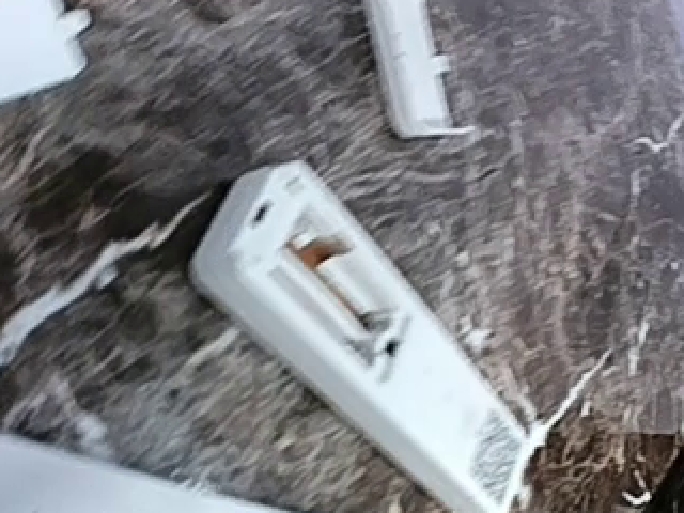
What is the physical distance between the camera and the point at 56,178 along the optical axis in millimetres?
152

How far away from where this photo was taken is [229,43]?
0.195m

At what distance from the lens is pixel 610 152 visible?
16.11 inches

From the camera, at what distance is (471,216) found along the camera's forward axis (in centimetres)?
28.0

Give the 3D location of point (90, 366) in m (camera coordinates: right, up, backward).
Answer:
(-0.055, -0.024, -0.154)

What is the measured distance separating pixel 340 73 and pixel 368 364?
0.307 feet

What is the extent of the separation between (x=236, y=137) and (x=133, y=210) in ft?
0.130

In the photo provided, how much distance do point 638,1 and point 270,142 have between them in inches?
16.63

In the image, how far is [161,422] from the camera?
0.167m

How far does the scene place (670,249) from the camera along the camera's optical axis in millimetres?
488

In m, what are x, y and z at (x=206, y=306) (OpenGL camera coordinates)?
(-0.034, -0.012, -0.180)

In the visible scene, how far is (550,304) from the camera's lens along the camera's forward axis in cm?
32.7

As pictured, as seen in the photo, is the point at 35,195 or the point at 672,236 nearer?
the point at 35,195

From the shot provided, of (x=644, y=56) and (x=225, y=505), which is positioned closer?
(x=225, y=505)

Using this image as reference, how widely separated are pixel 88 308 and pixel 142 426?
1.20 inches

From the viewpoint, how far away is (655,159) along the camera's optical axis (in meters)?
0.484

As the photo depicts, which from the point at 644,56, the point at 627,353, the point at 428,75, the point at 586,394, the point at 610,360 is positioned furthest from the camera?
the point at 644,56

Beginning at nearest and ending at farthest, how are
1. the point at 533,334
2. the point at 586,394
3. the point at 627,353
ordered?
the point at 533,334, the point at 586,394, the point at 627,353

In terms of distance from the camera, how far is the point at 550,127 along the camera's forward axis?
0.346 metres

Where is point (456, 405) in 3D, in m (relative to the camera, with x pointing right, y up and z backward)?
(0.036, -0.045, -0.223)

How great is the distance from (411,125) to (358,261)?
0.069m

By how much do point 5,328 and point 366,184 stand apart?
12.6cm

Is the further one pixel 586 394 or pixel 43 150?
pixel 586 394
